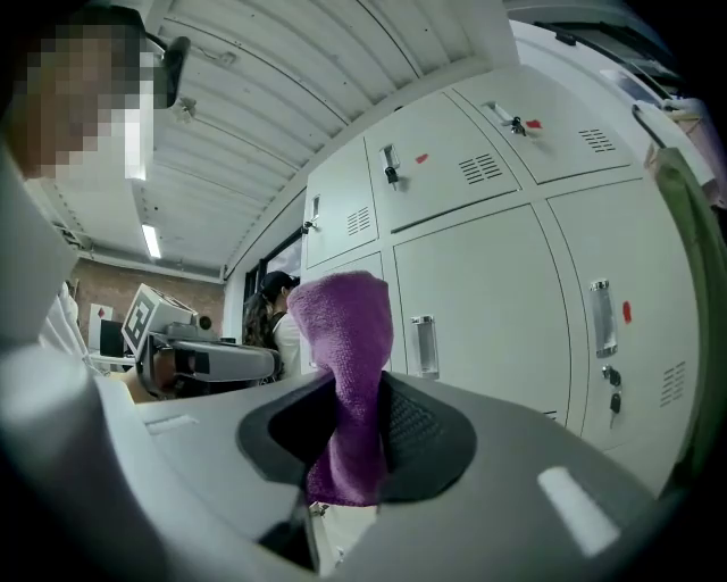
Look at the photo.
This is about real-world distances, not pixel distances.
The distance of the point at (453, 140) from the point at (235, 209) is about 276.8 cm.
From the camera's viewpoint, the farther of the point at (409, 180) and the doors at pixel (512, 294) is the point at (409, 180).
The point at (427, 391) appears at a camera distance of 7.1 cm.
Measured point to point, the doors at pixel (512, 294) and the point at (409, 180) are 30.8 cm apart.
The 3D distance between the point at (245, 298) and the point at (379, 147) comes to 409.7 cm.
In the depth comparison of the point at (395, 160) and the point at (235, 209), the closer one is the point at (395, 160).
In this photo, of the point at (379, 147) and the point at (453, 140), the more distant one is the point at (379, 147).
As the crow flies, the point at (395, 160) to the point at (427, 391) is 47.9 cm.
